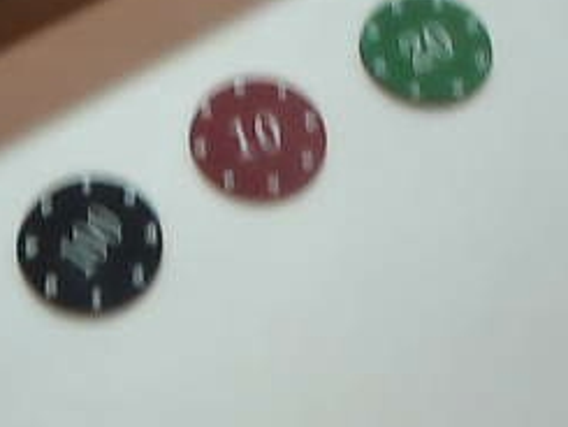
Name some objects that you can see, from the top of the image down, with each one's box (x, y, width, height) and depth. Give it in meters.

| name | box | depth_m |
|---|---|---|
| red poker chip | [190, 77, 137, 125] | 0.292 |
| black poker chip | [16, 174, 146, 142] | 0.276 |

